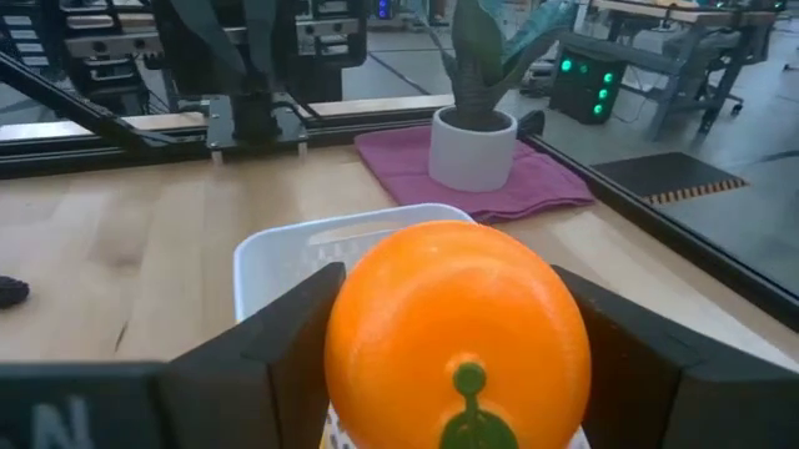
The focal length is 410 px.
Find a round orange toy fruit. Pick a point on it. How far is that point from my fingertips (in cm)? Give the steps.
Where the fingertips would meet: at (437, 290), depth ≈ 10.9 cm
Round orange toy fruit: at (458, 359), depth ≈ 6.8 cm
Forward = object depth − fingertip depth = 6.8 − 10.9 = -4.1 cm
Right of the fingertips ≈ 0.0 cm
Down from the fingertips ≈ 0.5 cm
Straight-line distance = √(forward² + right² + down²) = √((-4.1)² + 0.0² + 0.5²) = 4.1 cm
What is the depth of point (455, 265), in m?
0.074
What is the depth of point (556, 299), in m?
0.073
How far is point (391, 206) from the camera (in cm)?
44.9
